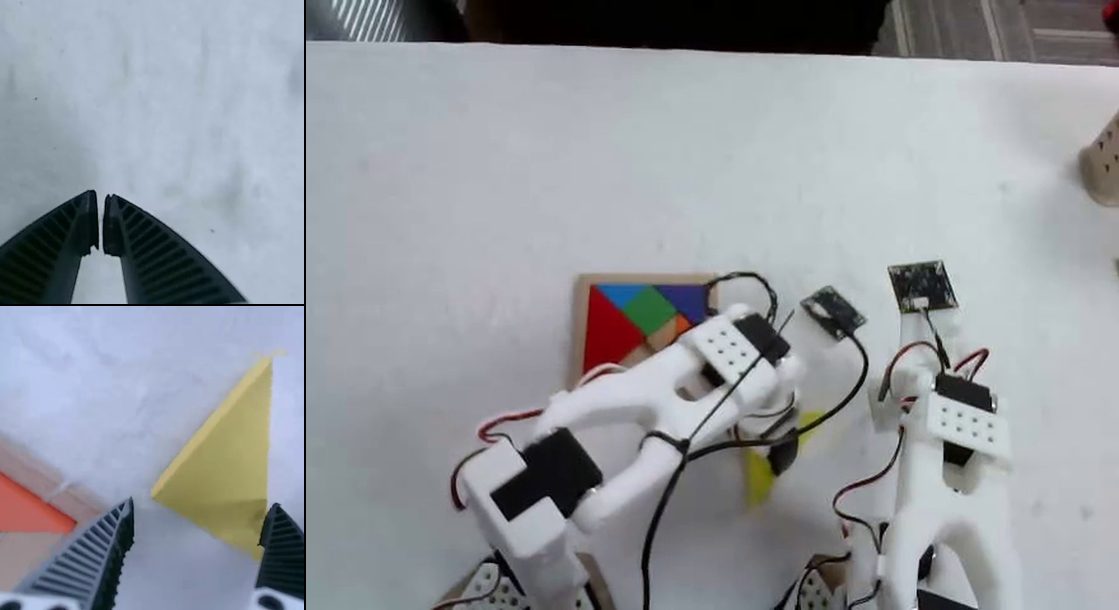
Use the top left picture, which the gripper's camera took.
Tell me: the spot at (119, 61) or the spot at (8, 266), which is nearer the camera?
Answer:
The spot at (8, 266).
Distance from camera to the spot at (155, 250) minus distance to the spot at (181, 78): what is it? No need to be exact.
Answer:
-31 mm.
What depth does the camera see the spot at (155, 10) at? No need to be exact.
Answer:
128 mm.
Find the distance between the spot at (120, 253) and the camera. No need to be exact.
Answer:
111 mm.
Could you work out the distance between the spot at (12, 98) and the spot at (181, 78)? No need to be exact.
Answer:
56 mm.
